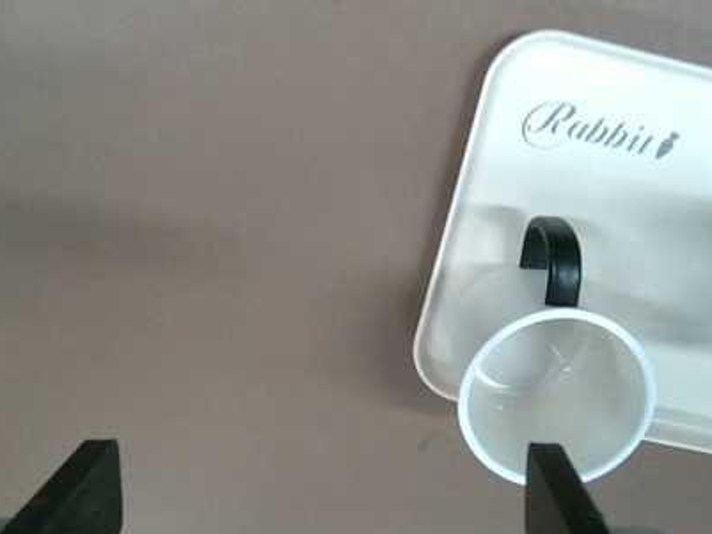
How far from the point at [606, 282] is the point at [281, 135]?
1. 6.8 cm 2. 20.8 cm 3. 11.9 cm
2
What is the true 3D distance from the point at [176, 181] to the point at [55, 2]?
1. 11.5 cm 2. 21.5 cm
1
What depth does the camera see the point at [75, 71] at?
1. 37.3 cm 2. 196.5 cm 3. 112.9 cm 4. 64.9 cm
1
Give me the depth of the point at [281, 135].
1. 38.3 cm 2. 21.2 cm 3. 11.8 cm 4. 6.5 cm
1
Looking at this photo, is the point at [176, 181] farther from the camera than the point at [602, 501]?
1. No 2. Yes
1
Determine the distance from the point at [75, 71] to the point at [602, 501].
1. 67.3 cm 2. 25.8 cm 3. 41.7 cm
3
